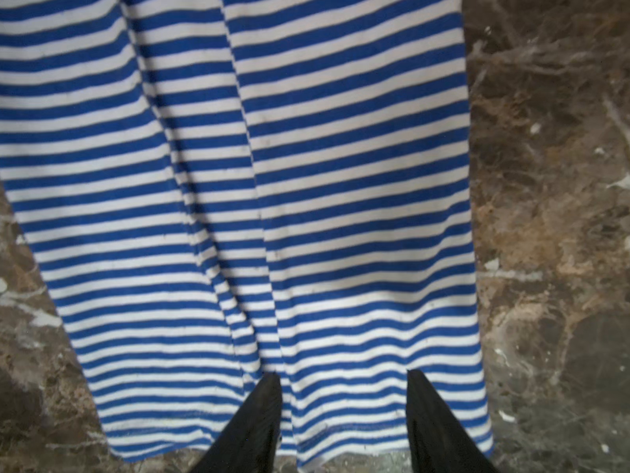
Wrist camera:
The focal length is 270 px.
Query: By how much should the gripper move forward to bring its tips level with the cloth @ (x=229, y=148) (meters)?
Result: 0.065
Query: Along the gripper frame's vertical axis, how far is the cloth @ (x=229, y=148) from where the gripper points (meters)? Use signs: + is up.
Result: 0.066
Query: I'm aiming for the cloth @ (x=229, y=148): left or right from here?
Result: left
